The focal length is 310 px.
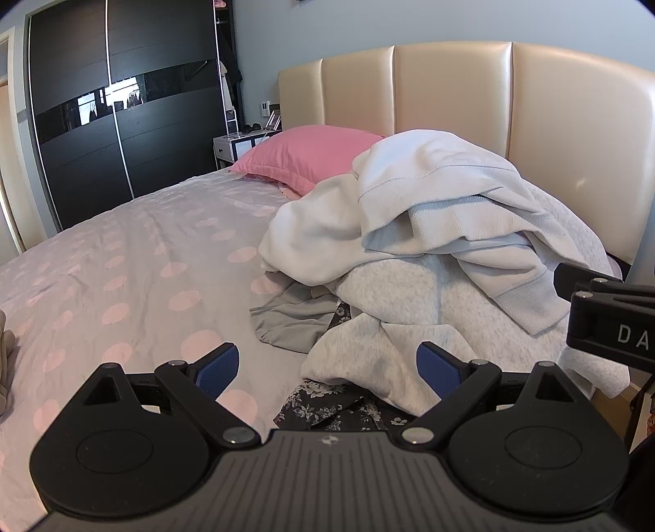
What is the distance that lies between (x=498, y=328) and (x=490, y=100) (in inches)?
31.58

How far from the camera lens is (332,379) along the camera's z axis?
349mm

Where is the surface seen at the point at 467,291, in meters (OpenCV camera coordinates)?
(0.180, 0.020, 0.399)

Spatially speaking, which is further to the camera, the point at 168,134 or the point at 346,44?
the point at 168,134

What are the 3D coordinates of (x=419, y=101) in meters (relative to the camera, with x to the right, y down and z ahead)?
(0.302, -0.641, 0.965)

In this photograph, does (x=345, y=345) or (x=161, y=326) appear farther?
(x=161, y=326)

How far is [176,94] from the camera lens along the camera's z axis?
177.4cm

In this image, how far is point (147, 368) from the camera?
0.402 meters

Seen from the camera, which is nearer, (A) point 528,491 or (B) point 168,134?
(A) point 528,491

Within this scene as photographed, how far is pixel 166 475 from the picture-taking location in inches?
1.72

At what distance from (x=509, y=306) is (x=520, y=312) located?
1.8 centimetres

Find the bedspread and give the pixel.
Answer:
(122, 262)

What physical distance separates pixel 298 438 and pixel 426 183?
1.332 ft

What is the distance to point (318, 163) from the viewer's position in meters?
0.940

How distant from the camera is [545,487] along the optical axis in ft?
0.125

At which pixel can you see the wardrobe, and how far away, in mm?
[102, 102], 1438 mm

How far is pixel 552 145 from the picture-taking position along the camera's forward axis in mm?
688

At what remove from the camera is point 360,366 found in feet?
1.081

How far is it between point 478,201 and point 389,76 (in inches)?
36.21
